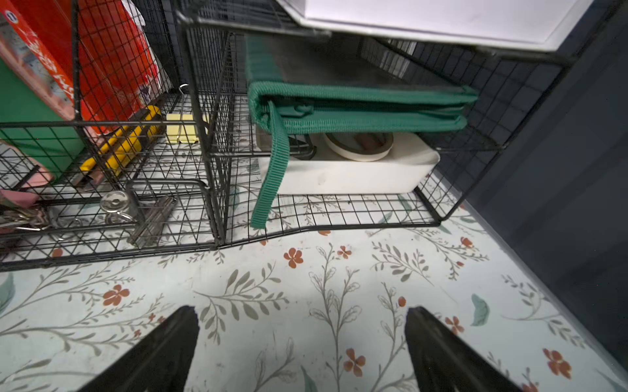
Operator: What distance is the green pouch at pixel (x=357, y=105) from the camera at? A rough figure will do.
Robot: Approx. 16 centimeters
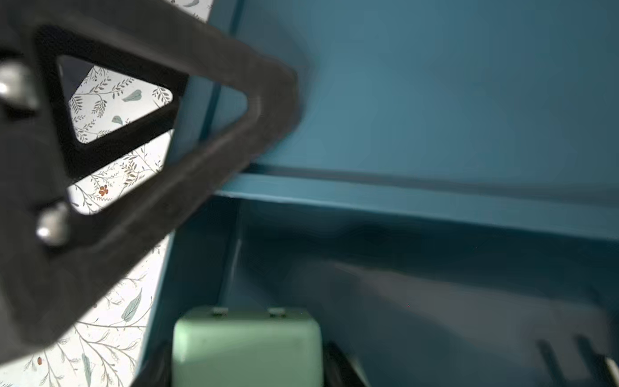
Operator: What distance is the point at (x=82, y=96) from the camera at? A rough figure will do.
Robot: Approx. 40 centimeters
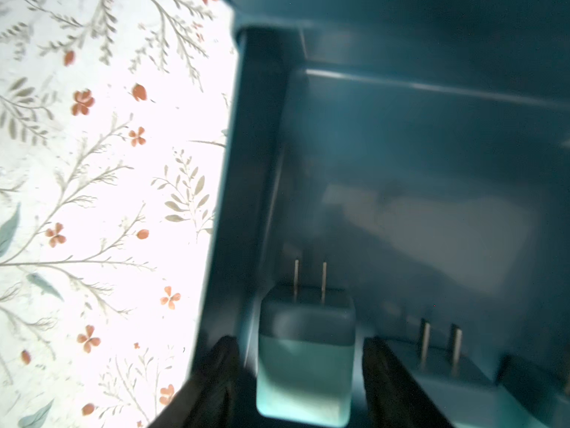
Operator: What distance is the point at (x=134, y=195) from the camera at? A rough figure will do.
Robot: Approx. 16 centimeters
